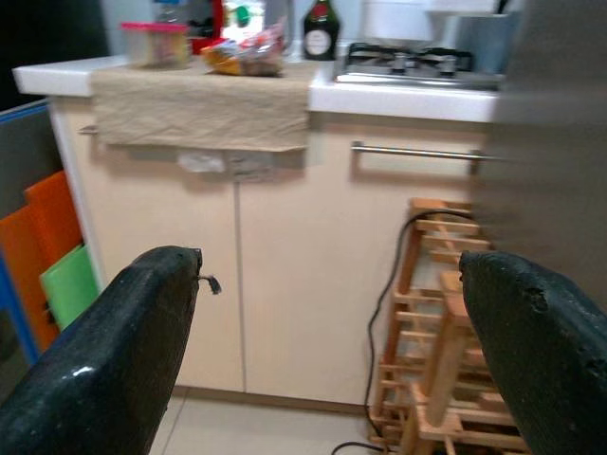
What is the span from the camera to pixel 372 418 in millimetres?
852

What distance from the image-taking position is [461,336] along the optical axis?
398mm

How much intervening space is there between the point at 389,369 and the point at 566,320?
29.20 inches

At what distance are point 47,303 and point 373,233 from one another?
615mm

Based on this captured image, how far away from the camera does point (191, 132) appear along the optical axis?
0.57 meters

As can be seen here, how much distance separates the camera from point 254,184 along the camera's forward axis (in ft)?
2.05

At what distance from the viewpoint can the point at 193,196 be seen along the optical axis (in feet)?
2.12

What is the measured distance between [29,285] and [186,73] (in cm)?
46.5

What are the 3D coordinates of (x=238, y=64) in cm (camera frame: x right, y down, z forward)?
(-9.6, -23.2, 56.3)

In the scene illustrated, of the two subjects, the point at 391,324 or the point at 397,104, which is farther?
the point at 391,324

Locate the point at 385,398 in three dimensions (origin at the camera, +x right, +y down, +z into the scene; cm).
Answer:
(17.6, 37.8, 82.5)

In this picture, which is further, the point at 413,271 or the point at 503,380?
the point at 413,271

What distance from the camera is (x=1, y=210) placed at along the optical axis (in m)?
0.62

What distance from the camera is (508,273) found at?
80 mm

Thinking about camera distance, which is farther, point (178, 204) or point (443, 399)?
point (178, 204)

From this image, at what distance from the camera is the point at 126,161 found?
24.60 inches

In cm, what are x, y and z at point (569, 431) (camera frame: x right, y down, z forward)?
(4.4, 3.5, 6.4)

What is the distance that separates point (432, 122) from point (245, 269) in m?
0.41

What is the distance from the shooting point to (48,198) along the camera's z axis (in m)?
0.68

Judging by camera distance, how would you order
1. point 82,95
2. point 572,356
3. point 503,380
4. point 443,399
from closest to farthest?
point 572,356, point 503,380, point 443,399, point 82,95

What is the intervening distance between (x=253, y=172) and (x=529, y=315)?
1.847 feet

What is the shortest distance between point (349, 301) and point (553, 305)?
2.218 feet

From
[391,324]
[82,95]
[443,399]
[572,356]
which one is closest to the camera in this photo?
[572,356]
